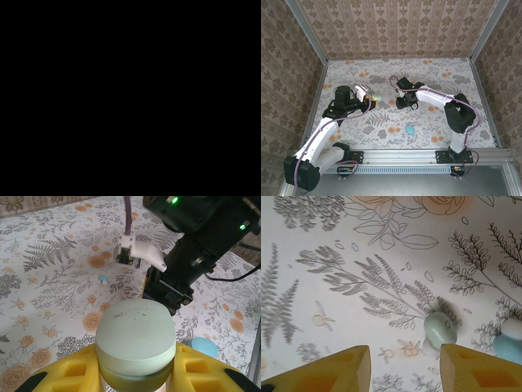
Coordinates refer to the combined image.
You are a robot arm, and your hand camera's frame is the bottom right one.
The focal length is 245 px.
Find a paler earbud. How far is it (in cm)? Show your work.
Pixel: (440, 329)
Edges: (427, 336), (453, 323)
Size in the image = sqrt((453 - 427)**2 + (336 - 323)**2) = 29 px
Physical size ~ 1.6 cm
Depth = focal length * physical size / size in the image = 245 * 1.6 / 29 = 13.5 cm
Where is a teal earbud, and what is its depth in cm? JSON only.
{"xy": [512, 345], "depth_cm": 12.7}
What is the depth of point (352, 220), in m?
0.15
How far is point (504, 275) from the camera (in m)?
0.13
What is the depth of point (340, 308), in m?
0.16
